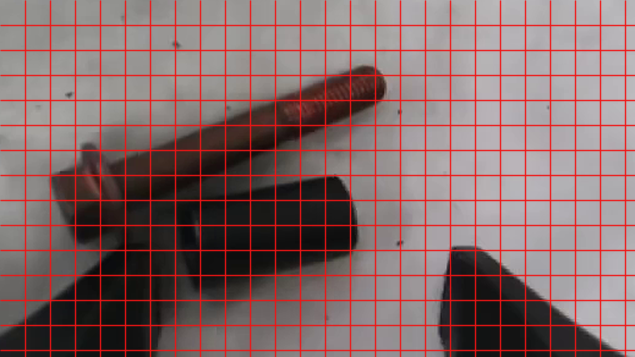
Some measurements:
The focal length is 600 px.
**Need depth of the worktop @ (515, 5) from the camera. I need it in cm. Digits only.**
16.6

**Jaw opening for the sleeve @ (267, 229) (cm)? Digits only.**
1.7

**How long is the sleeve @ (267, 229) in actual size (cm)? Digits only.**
3.7

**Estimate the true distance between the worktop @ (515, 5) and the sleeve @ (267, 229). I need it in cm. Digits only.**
9.7

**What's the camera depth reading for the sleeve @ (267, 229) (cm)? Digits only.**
12.1

